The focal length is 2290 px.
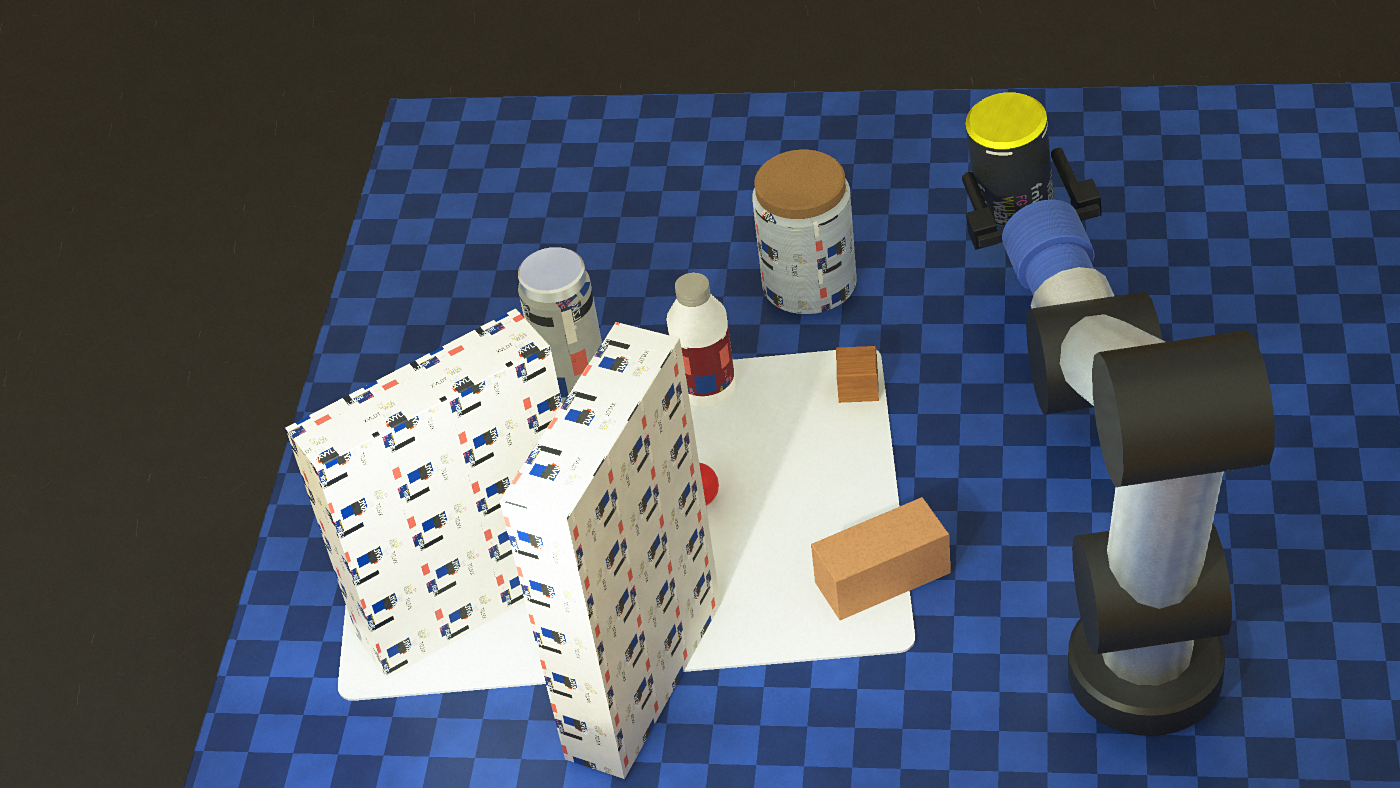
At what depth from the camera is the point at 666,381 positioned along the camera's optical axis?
1.689 m

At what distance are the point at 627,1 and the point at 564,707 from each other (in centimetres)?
244.4

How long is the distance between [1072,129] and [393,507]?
0.871 metres

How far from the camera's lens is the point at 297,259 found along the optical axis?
3.646 metres

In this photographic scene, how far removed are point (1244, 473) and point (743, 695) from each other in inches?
18.80

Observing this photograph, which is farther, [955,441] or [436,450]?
[955,441]

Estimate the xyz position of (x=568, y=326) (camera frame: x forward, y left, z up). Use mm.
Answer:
(2010, 115, 59)

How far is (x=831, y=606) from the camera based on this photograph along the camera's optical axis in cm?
190.2

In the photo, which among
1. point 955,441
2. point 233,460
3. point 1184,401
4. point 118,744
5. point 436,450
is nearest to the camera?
point 1184,401

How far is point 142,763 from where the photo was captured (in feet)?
9.820

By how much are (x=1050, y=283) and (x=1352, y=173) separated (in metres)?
0.408

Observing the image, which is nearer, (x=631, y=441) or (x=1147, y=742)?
(x=631, y=441)

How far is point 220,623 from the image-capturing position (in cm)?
314.3

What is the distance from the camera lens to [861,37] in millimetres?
3889

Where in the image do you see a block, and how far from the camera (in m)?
[857,374], 2.038 m

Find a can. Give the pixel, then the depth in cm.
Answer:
[1010, 152], 207.9 cm

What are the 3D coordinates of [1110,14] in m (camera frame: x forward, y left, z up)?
(3.863, -0.691, 0.639)

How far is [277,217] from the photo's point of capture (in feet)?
12.211

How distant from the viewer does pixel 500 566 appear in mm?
1898
